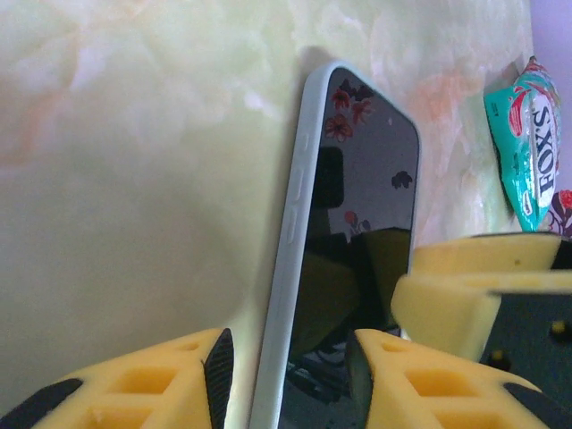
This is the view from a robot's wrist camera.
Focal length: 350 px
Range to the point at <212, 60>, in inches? 4.0in from the camera.
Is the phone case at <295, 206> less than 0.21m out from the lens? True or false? True
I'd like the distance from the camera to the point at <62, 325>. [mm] Its depth is about 74mm.
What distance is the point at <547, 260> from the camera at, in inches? Looks like 5.9in.
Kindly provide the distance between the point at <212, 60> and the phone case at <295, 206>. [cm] That's roughly 5.0cm.
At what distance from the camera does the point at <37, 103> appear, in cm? 7.2cm, roughly.
